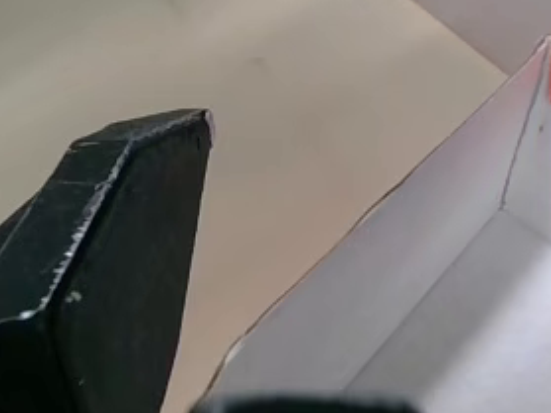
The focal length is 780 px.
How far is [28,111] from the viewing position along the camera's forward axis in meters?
0.30

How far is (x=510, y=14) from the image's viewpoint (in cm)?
33.1

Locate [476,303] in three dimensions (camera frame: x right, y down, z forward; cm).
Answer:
(6.5, 3.1, 25.1)

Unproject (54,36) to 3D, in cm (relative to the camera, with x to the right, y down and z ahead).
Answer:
(-8.8, -6.9, 32.6)

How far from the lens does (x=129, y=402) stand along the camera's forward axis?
0.247ft

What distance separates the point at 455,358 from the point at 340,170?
78 millimetres

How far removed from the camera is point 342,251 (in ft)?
0.61

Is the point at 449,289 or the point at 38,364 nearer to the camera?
the point at 38,364

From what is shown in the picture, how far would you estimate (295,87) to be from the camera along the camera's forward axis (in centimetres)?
30.6

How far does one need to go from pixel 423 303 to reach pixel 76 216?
19.6 cm

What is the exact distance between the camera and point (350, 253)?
0.628ft

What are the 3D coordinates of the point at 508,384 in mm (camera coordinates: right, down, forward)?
(70, 53, 234)

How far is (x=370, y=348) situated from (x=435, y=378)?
0.070 feet

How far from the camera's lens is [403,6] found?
0.33 metres

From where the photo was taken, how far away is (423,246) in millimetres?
232

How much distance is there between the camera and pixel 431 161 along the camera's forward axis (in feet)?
0.66

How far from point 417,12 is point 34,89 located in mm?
158

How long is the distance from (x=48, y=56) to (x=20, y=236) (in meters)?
0.27
